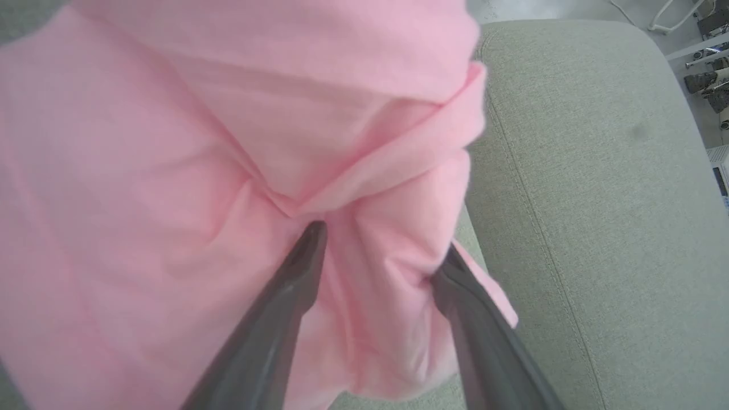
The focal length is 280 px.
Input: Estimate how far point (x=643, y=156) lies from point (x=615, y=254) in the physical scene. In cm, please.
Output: About 14 cm apart.
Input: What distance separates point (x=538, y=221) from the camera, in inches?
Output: It's roughly 12 in from the lens.
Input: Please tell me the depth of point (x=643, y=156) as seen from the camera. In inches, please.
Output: It's 13 in away.
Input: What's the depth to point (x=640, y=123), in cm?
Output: Its depth is about 37 cm.
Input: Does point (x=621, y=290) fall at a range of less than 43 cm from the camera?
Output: Yes
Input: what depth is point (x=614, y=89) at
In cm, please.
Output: About 38 cm from the camera.
